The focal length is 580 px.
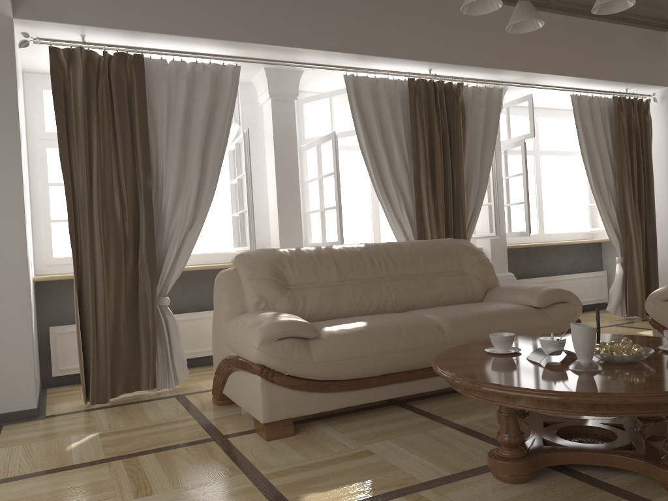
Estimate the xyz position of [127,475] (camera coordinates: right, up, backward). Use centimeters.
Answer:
(-84, -92, -235)

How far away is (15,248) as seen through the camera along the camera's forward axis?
3293mm

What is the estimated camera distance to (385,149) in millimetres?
4550

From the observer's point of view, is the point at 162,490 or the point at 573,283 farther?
the point at 573,283

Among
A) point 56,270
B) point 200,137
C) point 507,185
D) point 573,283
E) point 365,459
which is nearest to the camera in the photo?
point 365,459

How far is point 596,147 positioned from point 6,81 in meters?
4.96

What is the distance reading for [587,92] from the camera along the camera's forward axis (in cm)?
556

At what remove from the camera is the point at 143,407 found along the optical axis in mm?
3431

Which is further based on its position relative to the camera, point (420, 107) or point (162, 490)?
point (420, 107)

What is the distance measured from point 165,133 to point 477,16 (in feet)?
9.04

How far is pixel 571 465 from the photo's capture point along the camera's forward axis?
2.19 m

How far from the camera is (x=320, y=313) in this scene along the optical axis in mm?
3352

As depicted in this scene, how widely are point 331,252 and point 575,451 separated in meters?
1.90

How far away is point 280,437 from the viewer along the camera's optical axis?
2705mm

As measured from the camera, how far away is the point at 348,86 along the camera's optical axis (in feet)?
14.6

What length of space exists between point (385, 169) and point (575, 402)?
3039 mm

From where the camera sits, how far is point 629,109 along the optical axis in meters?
5.72

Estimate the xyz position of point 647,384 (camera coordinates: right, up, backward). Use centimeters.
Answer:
(98, -42, -180)

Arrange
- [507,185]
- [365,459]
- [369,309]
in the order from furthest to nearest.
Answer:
[507,185] > [369,309] > [365,459]

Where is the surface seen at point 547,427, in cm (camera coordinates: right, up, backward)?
(88, -73, -239)

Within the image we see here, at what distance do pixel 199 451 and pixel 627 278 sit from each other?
4.70 meters

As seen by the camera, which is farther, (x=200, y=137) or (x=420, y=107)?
(x=420, y=107)

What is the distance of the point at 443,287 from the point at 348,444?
147 centimetres
